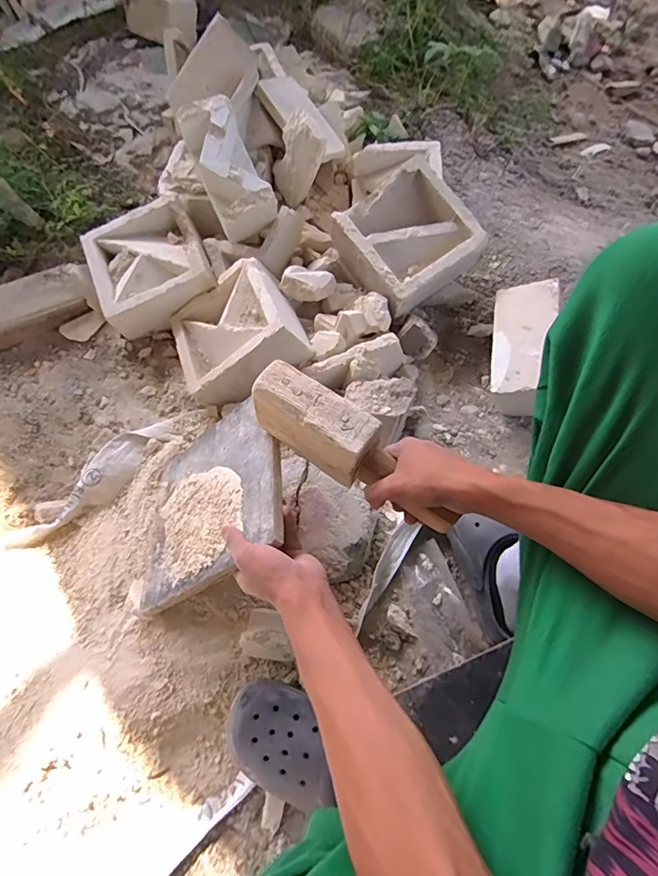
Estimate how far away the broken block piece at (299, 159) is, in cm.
91.0
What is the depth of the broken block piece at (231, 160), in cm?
81.9
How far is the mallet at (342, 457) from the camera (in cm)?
48.6
